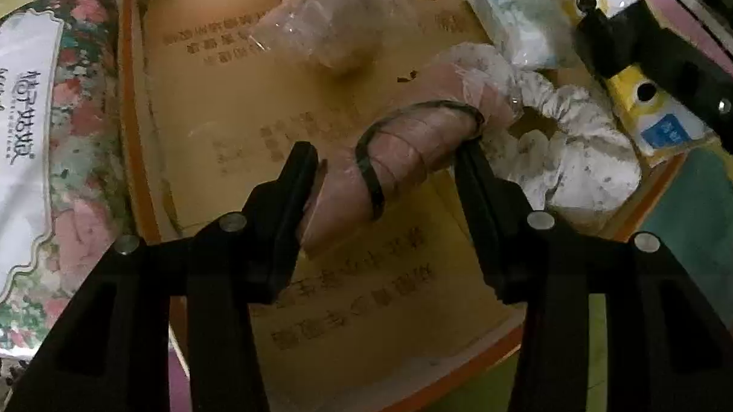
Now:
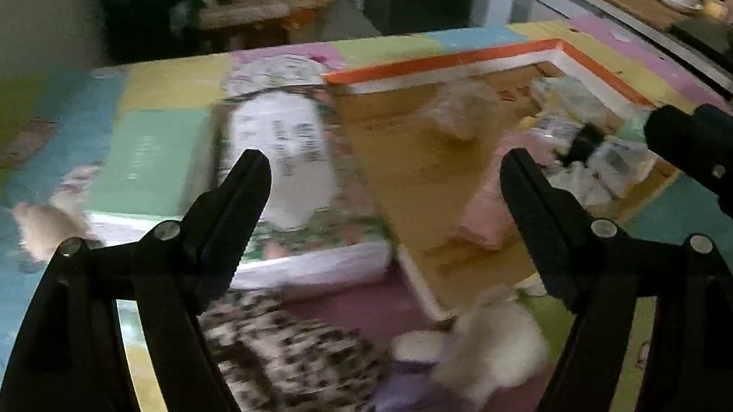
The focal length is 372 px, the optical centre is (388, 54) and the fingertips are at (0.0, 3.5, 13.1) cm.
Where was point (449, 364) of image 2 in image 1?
out of view
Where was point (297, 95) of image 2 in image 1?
[49, 14]
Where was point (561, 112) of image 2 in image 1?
[511, 31]
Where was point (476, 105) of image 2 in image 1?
[364, 9]
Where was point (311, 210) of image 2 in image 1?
[10, 268]
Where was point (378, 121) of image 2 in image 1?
[207, 36]
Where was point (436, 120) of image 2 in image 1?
[289, 35]
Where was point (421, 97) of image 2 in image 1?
out of view
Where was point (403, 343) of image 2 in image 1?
out of view
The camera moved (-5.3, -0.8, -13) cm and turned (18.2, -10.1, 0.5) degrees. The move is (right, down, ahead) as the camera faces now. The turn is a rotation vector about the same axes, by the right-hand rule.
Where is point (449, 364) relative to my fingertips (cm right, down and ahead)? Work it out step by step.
Match in image 1: out of view, so can't triangulate
Estimated depth ≈ 12.0 cm
Right of the camera ≈ 2.7 cm
Down from the camera ≈ 13.8 cm
Offset = (right, down, depth) − fingertips = (2.7, 13.8, 12.0) − (0.0, 3.5, 13.1) = (2.7, 10.3, -1.1) cm
Would the fingertips close on that exact spot? no
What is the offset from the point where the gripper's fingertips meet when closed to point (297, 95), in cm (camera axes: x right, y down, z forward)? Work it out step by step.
Match in image 1: (49, 14)
Lens distortion: too large to triangulate
Estimated depth ≈ 25.3 cm
Right of the camera ≈ -6.3 cm
Down from the camera ≈ 2.9 cm
Offset = (right, down, depth) − fingertips = (-6.3, 2.9, 25.3) − (0.0, 3.5, 13.1) = (-6.3, -0.6, 12.2) cm
Would the fingertips close on that exact spot? no
